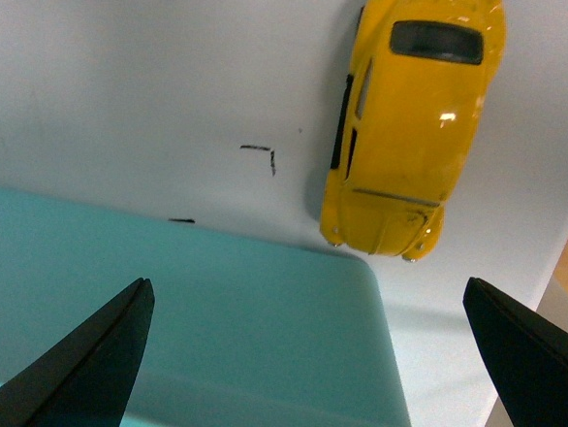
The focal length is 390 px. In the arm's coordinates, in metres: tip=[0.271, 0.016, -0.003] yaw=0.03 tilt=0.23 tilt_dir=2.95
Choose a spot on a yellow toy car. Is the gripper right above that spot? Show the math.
Yellow toy car: at (429, 38)
Going straight down, the gripper lands at: (321, 192)
Gap right in the image ≈ 0.026 m
Gap up in the image ≈ 0.057 m
Image right, in the arm's axes = (cos(yaw), sin(yaw)) = (cos(0.03), sin(0.03)) = (1.000, 0.030)
Image up, in the arm's axes = (-sin(yaw), cos(yaw)) = (-0.030, 1.000)
Move = gap right · image right + gap up · image up = 0.026 · (1.000, 0.030) + 0.057 · (-0.030, 1.000) = (0.024, 0.058) m
Goal = tip + move = (0.271, 0.016) + (0.024, 0.058) = (0.295, 0.074) m
Distance to move = √(0.024² + 0.058²) = 0.063 m
Lined up (within 0.02 m)? 0.063 ≥ 0.02, so no
